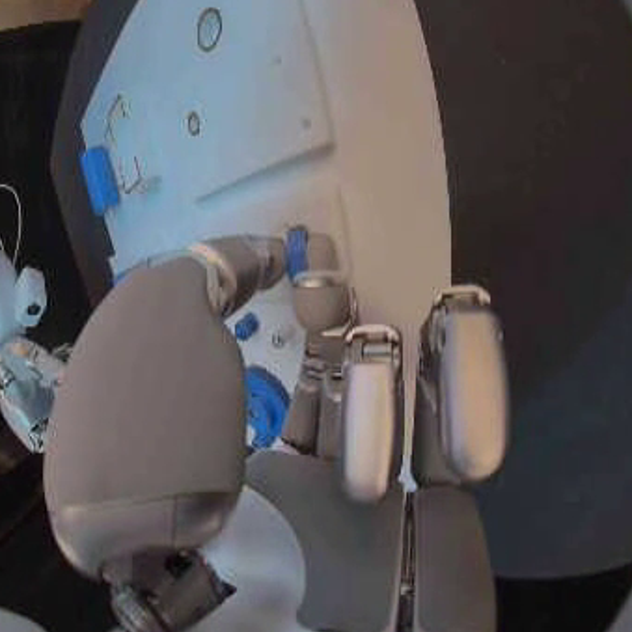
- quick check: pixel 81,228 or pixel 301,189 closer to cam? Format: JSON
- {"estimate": "pixel 301,189"}
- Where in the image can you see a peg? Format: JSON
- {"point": [297, 248]}
